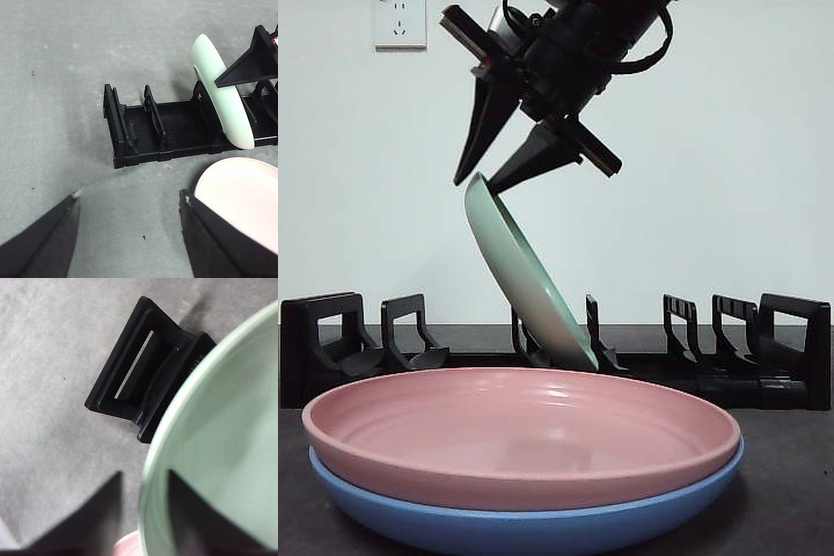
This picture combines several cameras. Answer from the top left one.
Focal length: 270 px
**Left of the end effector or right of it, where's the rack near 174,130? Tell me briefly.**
The rack near 174,130? right.

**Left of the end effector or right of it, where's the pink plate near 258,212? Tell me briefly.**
The pink plate near 258,212? right.

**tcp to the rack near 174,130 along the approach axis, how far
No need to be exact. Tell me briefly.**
The rack near 174,130 is 367 millimeters ahead.

